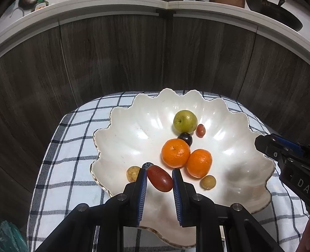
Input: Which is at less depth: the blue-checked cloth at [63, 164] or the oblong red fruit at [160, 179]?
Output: The oblong red fruit
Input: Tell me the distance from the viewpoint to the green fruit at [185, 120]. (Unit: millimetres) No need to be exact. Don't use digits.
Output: Two hundred forty millimetres
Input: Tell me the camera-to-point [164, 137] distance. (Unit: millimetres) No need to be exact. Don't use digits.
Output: Two hundred sixty-two millimetres
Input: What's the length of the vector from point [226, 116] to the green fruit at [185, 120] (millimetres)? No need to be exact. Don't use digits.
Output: Ninety-seven millimetres
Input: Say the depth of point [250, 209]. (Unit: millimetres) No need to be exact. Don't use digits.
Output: One hundred eight millimetres
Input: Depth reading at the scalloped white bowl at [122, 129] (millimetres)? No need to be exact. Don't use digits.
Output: Two hundred thirty-four millimetres
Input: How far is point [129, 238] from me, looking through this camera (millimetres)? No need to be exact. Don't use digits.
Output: One hundred twenty-nine millimetres
